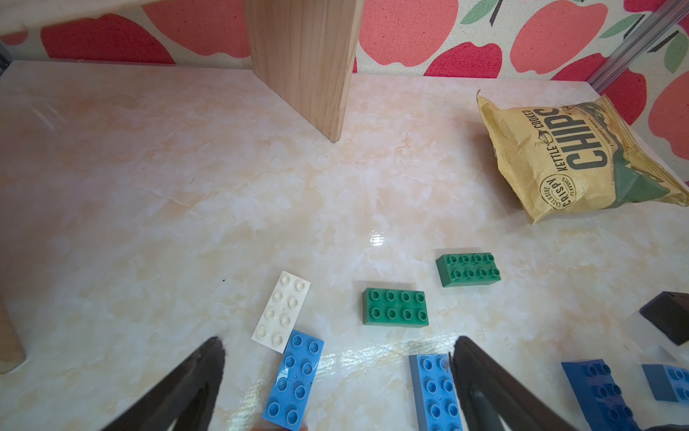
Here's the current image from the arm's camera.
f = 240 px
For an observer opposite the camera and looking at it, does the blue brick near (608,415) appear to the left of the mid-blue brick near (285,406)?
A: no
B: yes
B
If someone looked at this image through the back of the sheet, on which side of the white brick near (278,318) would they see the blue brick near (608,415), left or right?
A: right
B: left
B
